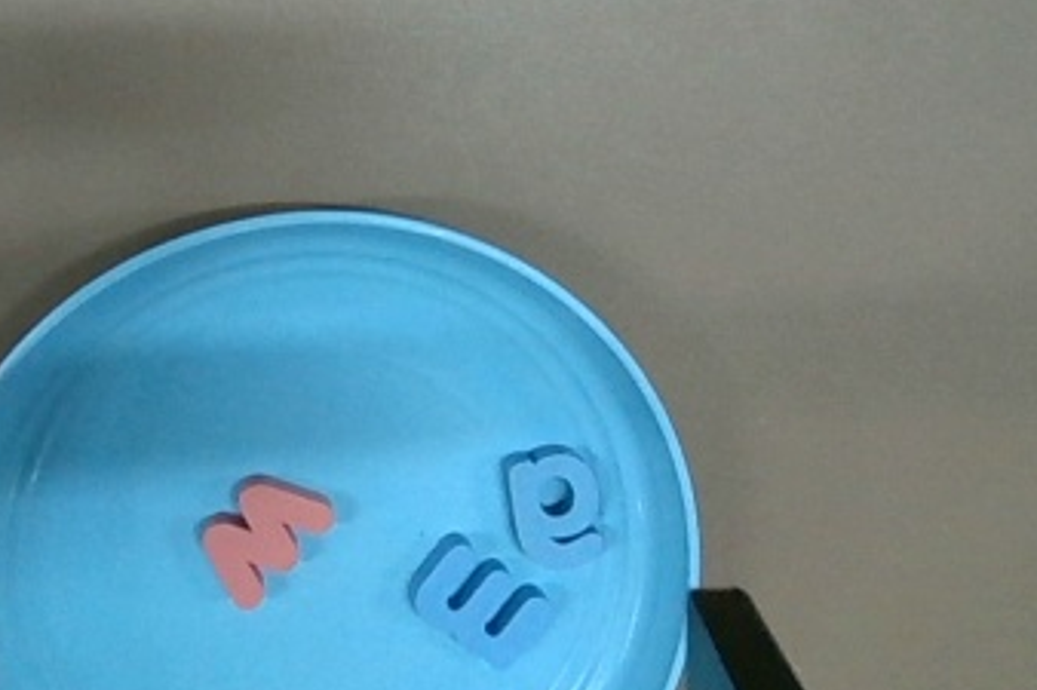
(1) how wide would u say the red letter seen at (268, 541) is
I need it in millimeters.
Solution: 22 mm
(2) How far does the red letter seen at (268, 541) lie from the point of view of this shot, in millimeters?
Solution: 308 mm
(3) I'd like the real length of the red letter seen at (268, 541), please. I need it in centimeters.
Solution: 3.1 cm
